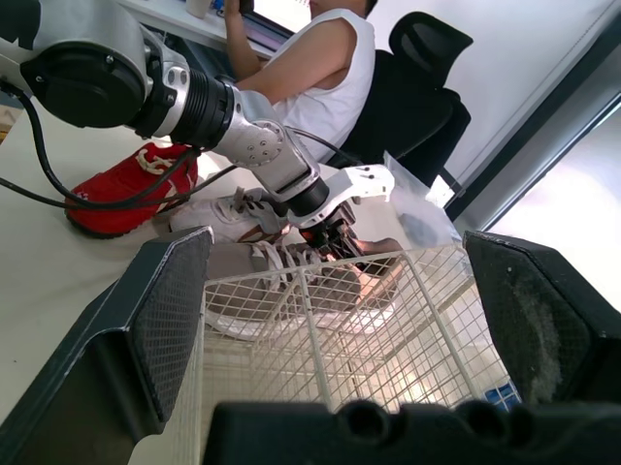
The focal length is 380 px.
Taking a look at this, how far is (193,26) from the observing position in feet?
3.176

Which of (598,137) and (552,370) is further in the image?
(598,137)

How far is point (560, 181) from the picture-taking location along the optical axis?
1.040 m

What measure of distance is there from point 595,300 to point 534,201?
1188 millimetres

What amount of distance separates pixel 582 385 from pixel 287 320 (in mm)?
282

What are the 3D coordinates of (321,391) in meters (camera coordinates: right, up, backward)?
(0.006, -0.090, -0.211)

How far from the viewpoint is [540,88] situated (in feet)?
3.259

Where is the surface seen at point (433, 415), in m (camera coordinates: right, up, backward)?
(0.015, -0.023, -0.047)

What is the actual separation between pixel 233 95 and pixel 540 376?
0.301 metres

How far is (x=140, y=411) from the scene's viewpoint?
68 millimetres

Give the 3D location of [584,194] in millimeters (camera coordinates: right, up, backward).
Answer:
(719, 95, -980)

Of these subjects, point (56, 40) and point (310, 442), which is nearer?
point (310, 442)

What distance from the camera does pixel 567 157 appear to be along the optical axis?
41.06 inches

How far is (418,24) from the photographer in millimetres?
959

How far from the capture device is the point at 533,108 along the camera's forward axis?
1.006 meters

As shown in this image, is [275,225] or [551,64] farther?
[551,64]

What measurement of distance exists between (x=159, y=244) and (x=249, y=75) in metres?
0.981

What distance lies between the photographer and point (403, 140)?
0.976 metres

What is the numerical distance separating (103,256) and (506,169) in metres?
1.018

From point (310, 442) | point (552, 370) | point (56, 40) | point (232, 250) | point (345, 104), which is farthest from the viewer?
point (345, 104)

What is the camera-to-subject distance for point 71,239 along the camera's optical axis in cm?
36.5

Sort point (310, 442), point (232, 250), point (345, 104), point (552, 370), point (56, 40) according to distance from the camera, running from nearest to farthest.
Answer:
point (310, 442) < point (552, 370) < point (56, 40) < point (232, 250) < point (345, 104)

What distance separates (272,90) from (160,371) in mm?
874
